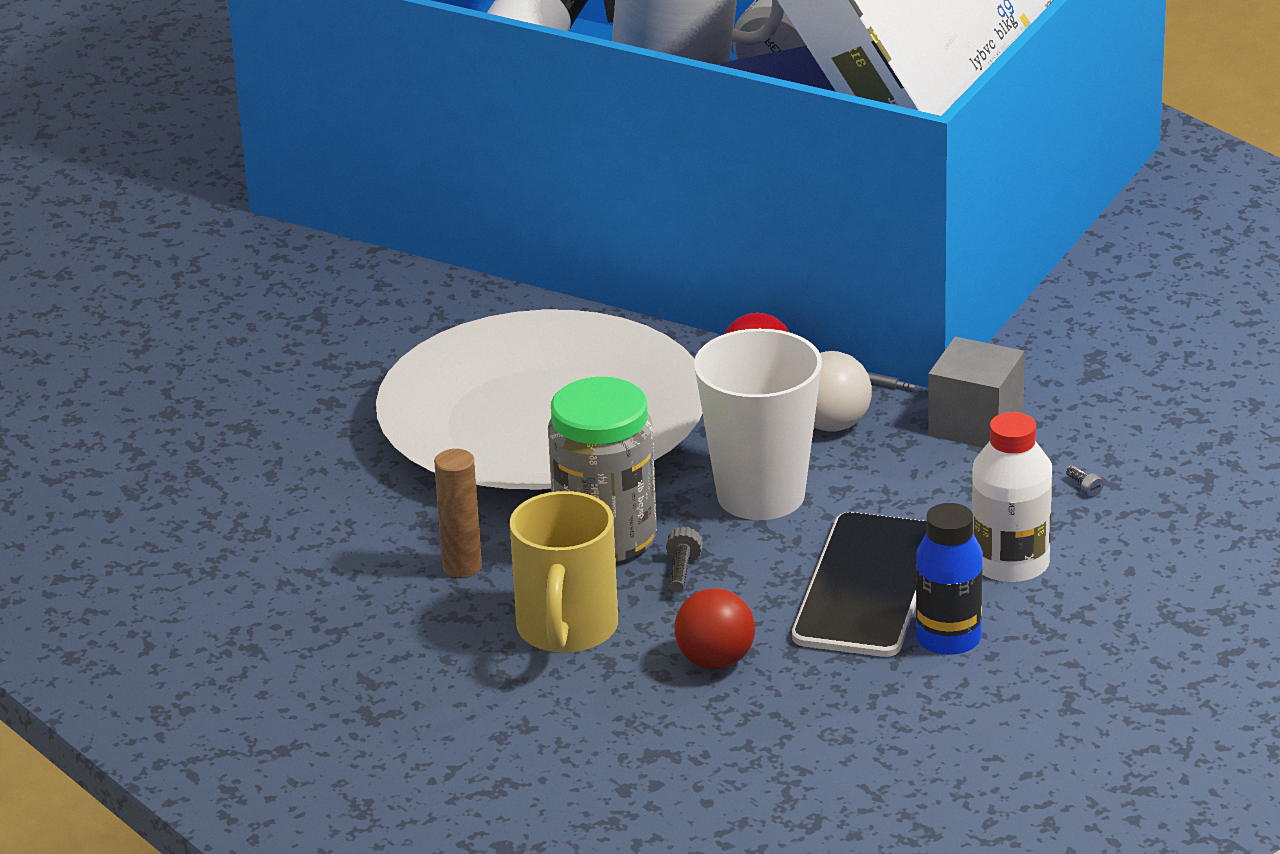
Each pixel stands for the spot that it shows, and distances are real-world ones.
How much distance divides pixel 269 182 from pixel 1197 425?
75.9 cm

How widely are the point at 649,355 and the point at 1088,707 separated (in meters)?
0.497

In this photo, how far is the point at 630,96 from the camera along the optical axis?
9.223ft

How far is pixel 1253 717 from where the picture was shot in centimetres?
247.6

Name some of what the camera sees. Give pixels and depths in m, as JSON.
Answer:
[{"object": "plate", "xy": [514, 385], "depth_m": 2.827}, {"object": "cup", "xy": [759, 418], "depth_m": 2.621}]

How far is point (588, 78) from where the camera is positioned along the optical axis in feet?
9.258

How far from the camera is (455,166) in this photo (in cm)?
292.8

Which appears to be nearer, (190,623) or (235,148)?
(190,623)

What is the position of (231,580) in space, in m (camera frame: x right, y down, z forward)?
(-0.277, 0.104, 2.642)

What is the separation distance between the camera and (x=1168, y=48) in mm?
4544

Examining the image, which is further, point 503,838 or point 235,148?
point 235,148

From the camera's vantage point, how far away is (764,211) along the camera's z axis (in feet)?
9.199

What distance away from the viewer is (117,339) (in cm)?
290.7

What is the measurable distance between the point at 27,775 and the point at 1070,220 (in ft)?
3.666

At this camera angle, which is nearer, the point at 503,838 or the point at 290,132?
the point at 503,838

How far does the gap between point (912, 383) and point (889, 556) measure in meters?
0.228

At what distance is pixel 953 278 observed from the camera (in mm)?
2767

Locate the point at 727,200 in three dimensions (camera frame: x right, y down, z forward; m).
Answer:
(0.063, -0.163, 2.815)
